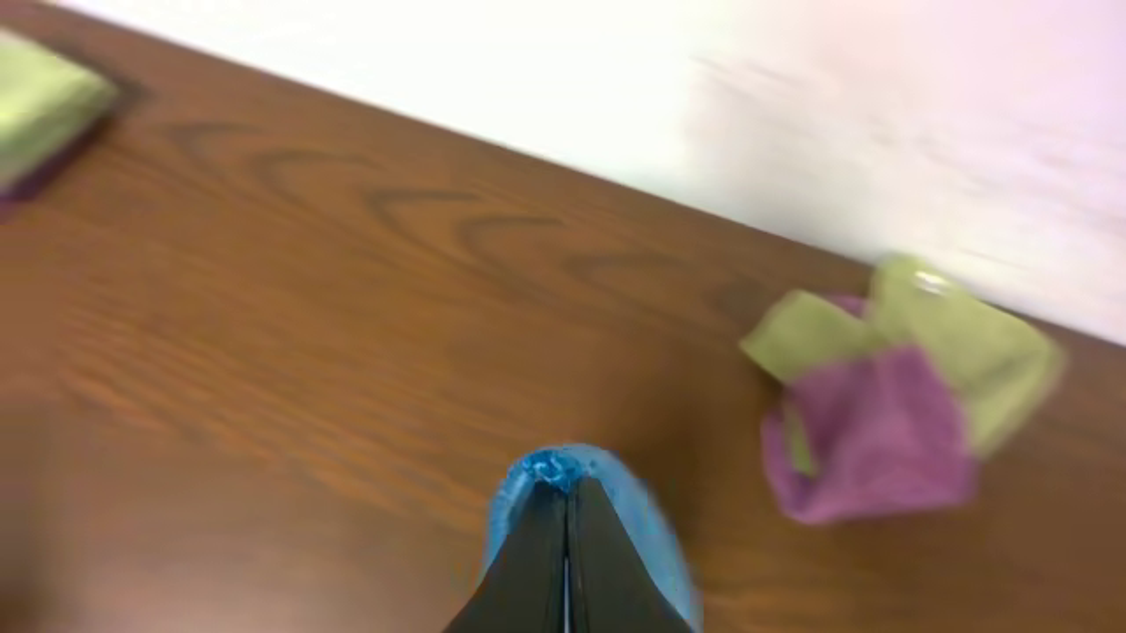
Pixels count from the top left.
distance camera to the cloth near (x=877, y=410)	43.9 centimeters.
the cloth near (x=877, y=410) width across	15.6 centimeters.
